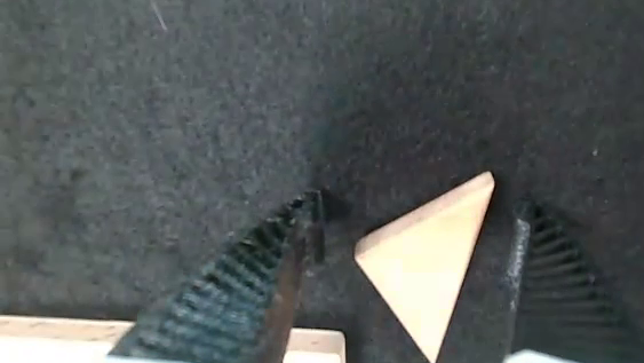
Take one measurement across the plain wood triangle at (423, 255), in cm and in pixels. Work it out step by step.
Physical size ≈ 2.5 cm
Endpoints: (365, 236), (465, 270)
Size in pixels = √((465 - 365)² + (270 - 236)²) = 106 px
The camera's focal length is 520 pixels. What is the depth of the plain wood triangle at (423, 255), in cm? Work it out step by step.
Distance = focal length · physical size / size in pixels = 520 · 2.5 / 106 = 12.3 cm
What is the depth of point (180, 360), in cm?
8.1
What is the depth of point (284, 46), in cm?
11.0
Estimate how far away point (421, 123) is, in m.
0.113
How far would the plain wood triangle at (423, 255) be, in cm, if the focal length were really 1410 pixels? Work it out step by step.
Distance = focal length · physical size / size in pixels = 1410 · 2.5 / 106 = 33.3 cm
